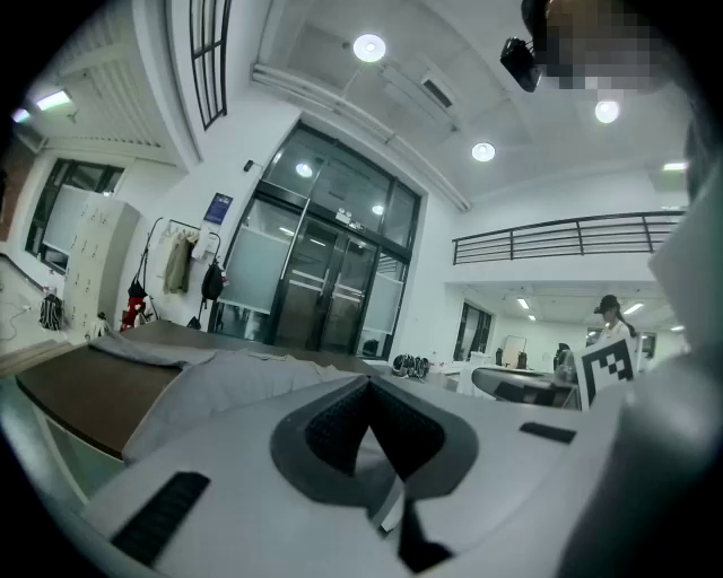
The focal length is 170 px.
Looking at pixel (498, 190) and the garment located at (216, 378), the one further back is pixel (498, 190).
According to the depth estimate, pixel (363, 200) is 3.42 m from the camera.
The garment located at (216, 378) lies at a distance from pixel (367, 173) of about 4.32 m.
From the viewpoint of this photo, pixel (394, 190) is 3.74 m away.
